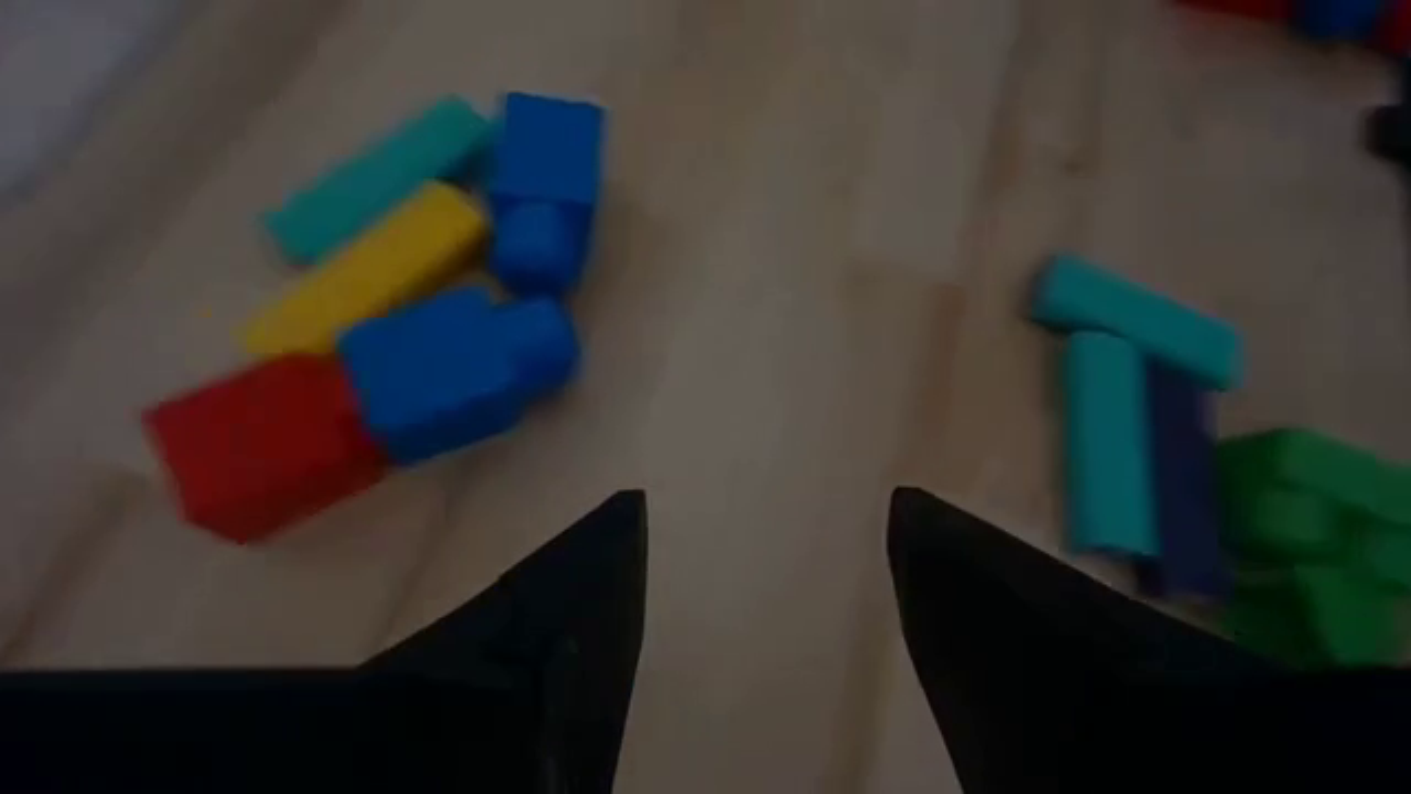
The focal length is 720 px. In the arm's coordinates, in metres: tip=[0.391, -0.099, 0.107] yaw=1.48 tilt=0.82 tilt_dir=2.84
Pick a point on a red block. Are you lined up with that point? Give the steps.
Red block: pixel (267, 448)
Going straight down, the gripper lands at: (667, 628)
Offset right in the image ≈ -0.105 m
Offset up in the image ≈ 0.035 m
Image right, in the arm's axes = (cos(yaw), sin(yaw)) = (cos(1.48), sin(1.48)) = (0.091, 0.996)
Image up, in the arm's axes = (-sin(yaw), cos(yaw)) = (-0.996, 0.091)
Move = offset right × image right + offset up × image up = -0.105 × (0.091, 0.996) + 0.035 × (-0.996, 0.091) = (-0.044, -0.101) m
Goal = tip + move = (0.391, -0.099) + (-0.044, -0.101) = (0.347, -0.200) m
Length of the move = √((-0.044)² + (-0.101)²) = 0.110 m
Lined up (within 0.02 m)? 0.110 ≥ 0.02, so no
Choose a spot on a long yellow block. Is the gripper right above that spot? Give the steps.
Long yellow block: pixel (408, 252)
Going straight down, the gripper lands at: (667, 628)
Offset right in the image ≈ -0.085 m
Offset up in the image ≈ 0.104 m
Image right, in the arm's axes = (cos(yaw), sin(yaw)) = (cos(1.48), sin(1.48)) = (0.091, 0.996)
Image up, in the arm's axes = (-sin(yaw), cos(yaw)) = (-0.996, 0.091)
Move = offset right × image right + offset up × image up = -0.085 × (0.091, 0.996) + 0.104 × (-0.996, 0.091) = (-0.111, -0.075) m
Goal = tip + move = (0.391, -0.099) + (-0.111, -0.075) = (0.280, -0.174) m
Length of the move = √((-0.111)² + (-0.075)²) = 0.134 m
Lined up (within 0.02 m)? 0.134 ≥ 0.02, so no
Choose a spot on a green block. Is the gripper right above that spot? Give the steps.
Green block: pixel (1290, 455)
Going straight down, the gripper lands at: (667, 628)
Offset right in the image ≈ 0.191 m
Offset up in the image ≈ 0.052 m
Image right, in the arm's axes = (cos(yaw), sin(yaw)) = (cos(1.48), sin(1.48)) = (0.091, 0.996)
Image up, in the arm's axes = (-sin(yaw), cos(yaw)) = (-0.996, 0.091)
Move = offset right × image right + offset up × image up = 0.191 × (0.091, 0.996) + 0.052 × (-0.996, 0.091) = (-0.034, 0.195) m
Goal = tip + move = (0.391, -0.099) + (-0.034, 0.195) = (0.357, 0.096) m
Length of the move = √((-0.034)² + 0.195²) = 0.198 m
Lined up (within 0.02 m)? 0.198 ≥ 0.02, so no
